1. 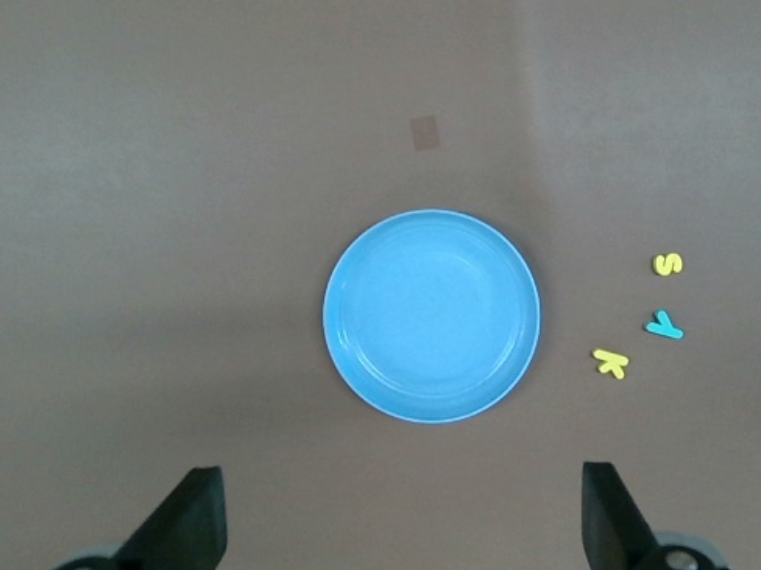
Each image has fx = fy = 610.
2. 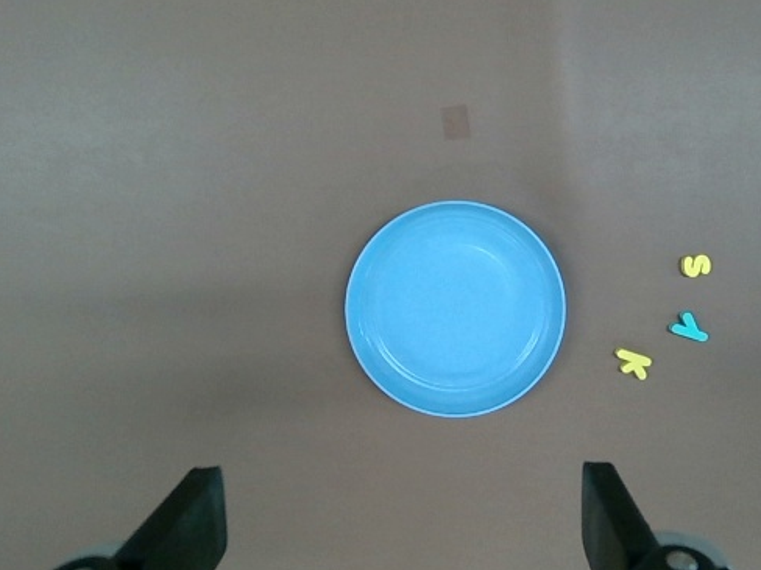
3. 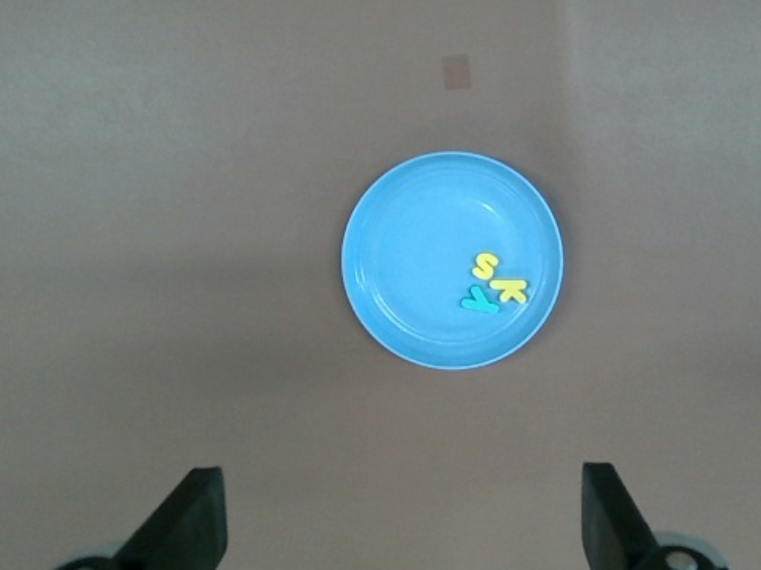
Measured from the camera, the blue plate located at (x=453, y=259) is 0.556 m away.
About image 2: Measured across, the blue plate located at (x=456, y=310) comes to 0.197 m.
